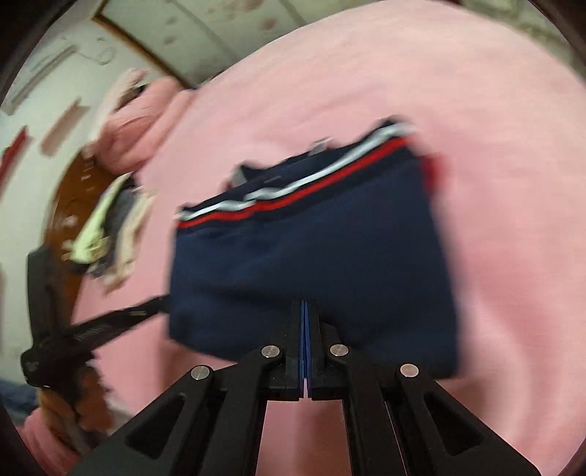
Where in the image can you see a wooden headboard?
(73, 205)

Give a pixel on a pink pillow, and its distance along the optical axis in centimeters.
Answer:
(136,121), 103.1 centimeters

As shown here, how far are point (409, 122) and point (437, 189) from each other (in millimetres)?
95

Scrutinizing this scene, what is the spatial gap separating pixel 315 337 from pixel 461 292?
114 mm

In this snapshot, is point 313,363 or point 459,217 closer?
point 313,363

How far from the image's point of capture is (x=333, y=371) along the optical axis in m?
0.073

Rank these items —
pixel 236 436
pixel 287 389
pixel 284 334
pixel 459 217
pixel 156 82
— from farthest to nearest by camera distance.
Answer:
pixel 156 82 > pixel 459 217 > pixel 284 334 > pixel 287 389 > pixel 236 436

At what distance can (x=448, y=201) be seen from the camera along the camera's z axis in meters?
0.148

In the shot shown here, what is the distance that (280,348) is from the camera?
81 mm

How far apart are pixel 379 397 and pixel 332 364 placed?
25 mm

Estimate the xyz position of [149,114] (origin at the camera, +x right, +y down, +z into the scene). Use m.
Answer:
(-1.005, -0.925, 1.076)

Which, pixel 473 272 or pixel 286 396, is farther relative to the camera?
pixel 473 272

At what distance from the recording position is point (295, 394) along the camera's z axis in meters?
0.066

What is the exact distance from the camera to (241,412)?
50 mm

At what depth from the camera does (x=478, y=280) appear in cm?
12.0

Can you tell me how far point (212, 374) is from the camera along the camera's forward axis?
6.7 centimetres

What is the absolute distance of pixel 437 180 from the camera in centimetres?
15.8

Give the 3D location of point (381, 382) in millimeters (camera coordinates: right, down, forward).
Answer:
(30, 47, 66)
